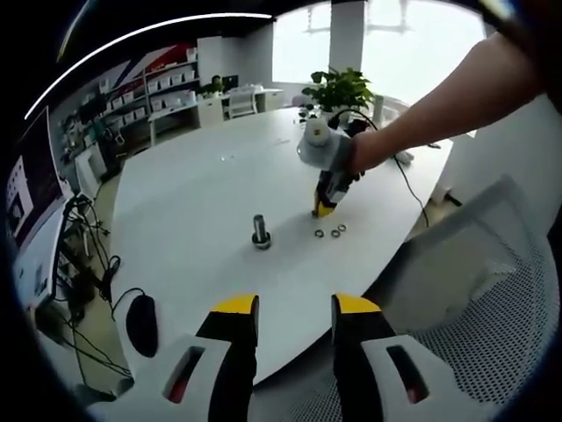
**Question:** What's nearer the camera in this picture, the plant at (338, 87) or point (198, 301)? Use a full sentence.
**Answer:** Out of the plant at (338, 87) and point (198, 301), closest to the camera is point (198, 301).

**Question:** Next: depth of point (165, 202) minus depth of point (297, 236). Use a full sentence.
**Answer:** Subtracting the depth of point (297, 236) from that of point (165, 202) gives 7.3 centimetres.

**Question:** Depth check: which is nearer the camera, the stud at (261, 230) or point (291, 89)? Use a full sentence.
**Answer:** Of the stud at (261, 230) and point (291, 89), the lower depth value goes to the stud at (261, 230).

**Question:** Give me the range from the camera to point (294, 163). Use a full sentence.
**Answer:** The camera sees point (294, 163) at a depth of 59.0 centimetres.

**Question:** Say the depth of point (379, 269). Use a full sentence.
**Answer:** Measured from the camera, point (379, 269) is 30.1 centimetres away.

